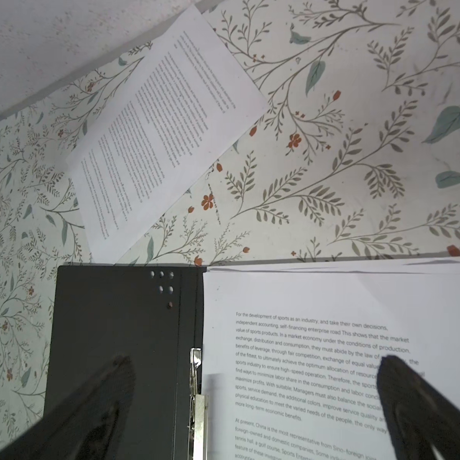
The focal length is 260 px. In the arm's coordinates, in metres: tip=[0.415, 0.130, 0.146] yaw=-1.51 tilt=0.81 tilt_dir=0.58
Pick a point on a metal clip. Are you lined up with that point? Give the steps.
Metal clip: pixel (196, 378)
Where the gripper would land if lowered vertically: (327, 324)
Gap right in the image ≈ -0.128 m
Gap up in the image ≈ -0.055 m
Image right, in the arm's axes = (cos(yaw), sin(yaw)) = (cos(-1.51), sin(-1.51)) = (0.061, -0.998)
Image up, in the arm's axes = (-sin(yaw), cos(yaw)) = (0.998, 0.061)
Move = gap right * image right + gap up * image up = -0.128 * (0.061, -0.998) + (-0.055) * (0.998, 0.061) = (-0.063, 0.124) m
New position = tip + move = (0.415, 0.130) + (-0.063, 0.124) = (0.352, 0.254) m
Length of the move = sqrt((-0.063)^2 + 0.124^2) = 0.139 m
Lined up (within 0.02 m)? 0.139 >= 0.02, so no
